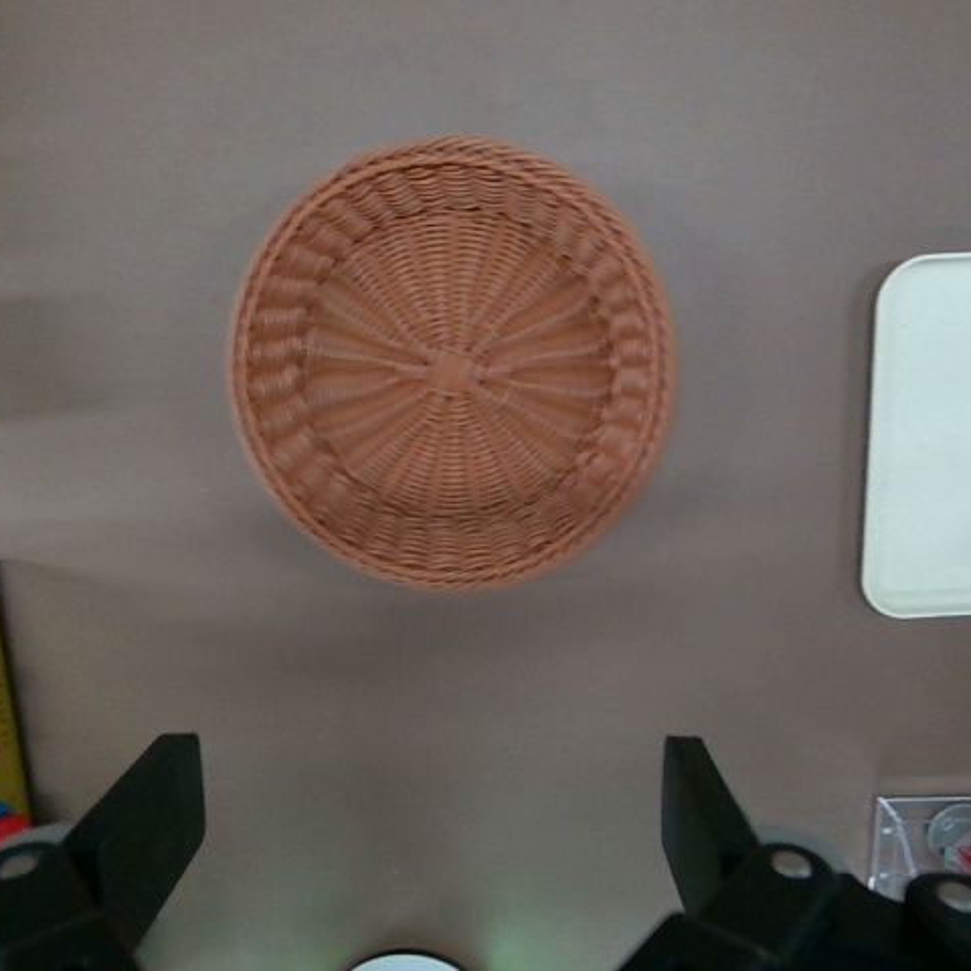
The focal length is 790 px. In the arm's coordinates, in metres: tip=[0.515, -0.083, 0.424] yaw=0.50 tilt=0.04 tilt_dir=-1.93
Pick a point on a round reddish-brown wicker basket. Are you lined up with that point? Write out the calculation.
Round reddish-brown wicker basket: pixel (454, 348)
Spot straight below the gripper: (493, 459)
Gap right in the picture: about -0.026 m
Gap up in the picture: about 0.079 m
Picture right, in the arm's axes = (cos(yaw), sin(yaw)) = (cos(0.50), sin(0.50)) = (0.878, 0.479)
Picture up, in the arm's axes = (-sin(yaw), cos(yaw)) = (-0.479, 0.878)
Move = gap right * picture right + gap up * picture up = -0.026 * (0.878, 0.479) + 0.079 * (-0.479, 0.878) = (-0.061, 0.057) m
Goal = tip + move = (0.515, -0.083) + (-0.061, 0.057) = (0.454, -0.026) m
Length of the move = sqrt((-0.061)^2 + 0.057^2) = 0.083 m
Lined up (within 0.02 m)? 0.083 >= 0.02, so no
